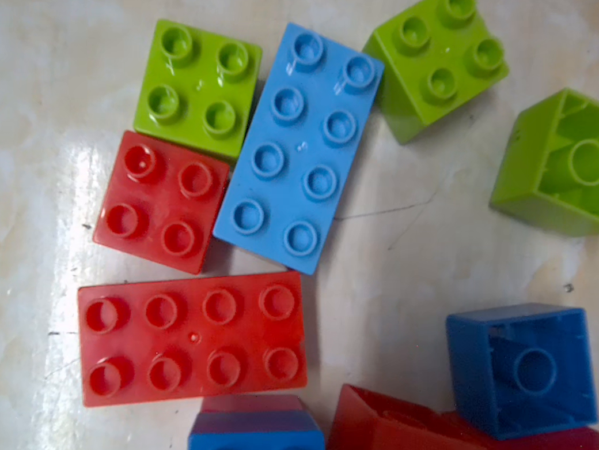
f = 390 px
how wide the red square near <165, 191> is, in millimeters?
31 millimeters.
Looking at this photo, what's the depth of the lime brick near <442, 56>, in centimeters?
11.6 centimeters.
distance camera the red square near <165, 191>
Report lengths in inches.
4.3 inches.
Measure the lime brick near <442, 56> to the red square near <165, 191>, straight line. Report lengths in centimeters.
9.0 centimeters.
